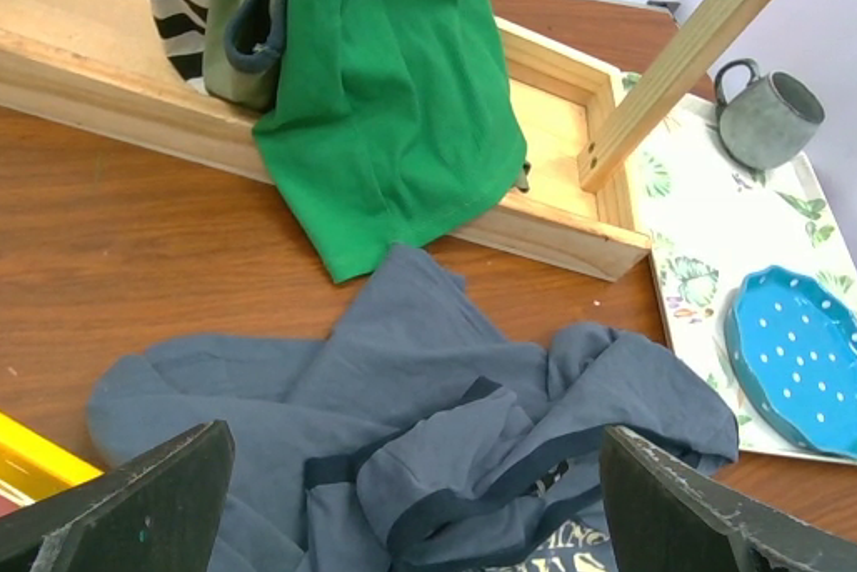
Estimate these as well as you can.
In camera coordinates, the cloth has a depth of 345 mm.
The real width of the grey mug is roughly 129 mm.
